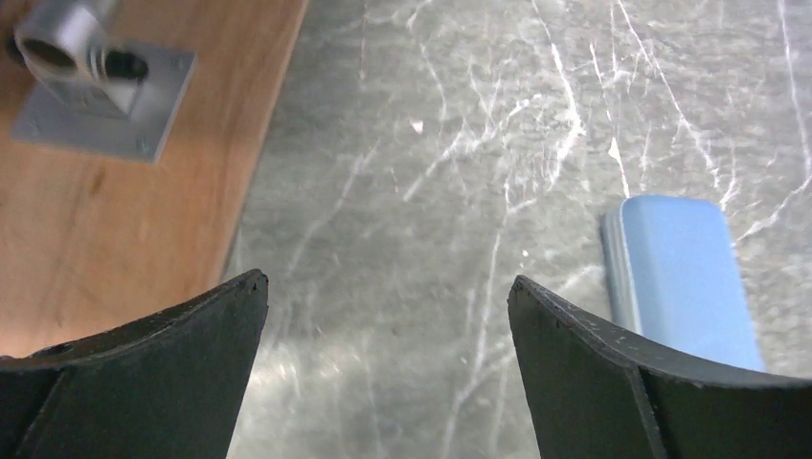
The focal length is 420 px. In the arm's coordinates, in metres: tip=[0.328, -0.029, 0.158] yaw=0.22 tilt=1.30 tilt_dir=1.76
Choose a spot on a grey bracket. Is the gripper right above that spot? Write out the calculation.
Grey bracket: at (100, 114)
Spot straight below the gripper: (367, 341)
Gap right in the picture ≈ -0.200 m
Gap up in the picture ≈ 0.148 m
Picture right, in the arm's axes = (cos(yaw), sin(yaw)) = (cos(0.22), sin(0.22)) = (0.976, 0.218)
Picture up, in the arm's axes = (-sin(yaw), cos(yaw)) = (-0.218, 0.976)
Move = gap right × picture right + gap up × picture up = -0.200 × (0.976, 0.218) + 0.148 × (-0.218, 0.976) = (-0.227, 0.101) m
New position = tip + move = (0.328, -0.029) + (-0.227, 0.101) = (0.101, 0.072) m
Distance to move = √((-0.227)² + 0.101²) = 0.248 m
Lined up (within 0.02 m)? 0.248 ≥ 0.02, so no
